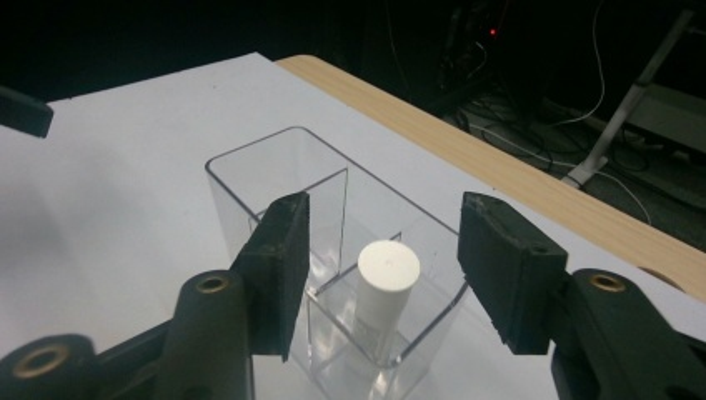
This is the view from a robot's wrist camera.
[request] So is the point at x=382, y=59 further from the camera than 80 centimetres, would you say? Answer yes or no.
[reply] yes
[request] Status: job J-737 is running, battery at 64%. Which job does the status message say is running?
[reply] J-737
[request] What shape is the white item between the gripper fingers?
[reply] A cylinder
[request] How far is the point at x=144, y=57 from where the picture was taken? Use centimeters. Roughly is fine.
[reply] 63 centimetres
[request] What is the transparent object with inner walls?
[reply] It is a clear plastic organizer with dividers.
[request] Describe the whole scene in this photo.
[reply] Dark gripper fingers reach in from the sides around a clear plastic container on a white surface with a wooden edge. A white object stands in one of the container's compartments. The background is dark, with cables and a metal stand leg on the right.
[request] Judging by depth only, is the white cylinder near x=385, y=289 nearer to the viewer than the point at x=132, y=105? Answer yes or no.
[reply] yes
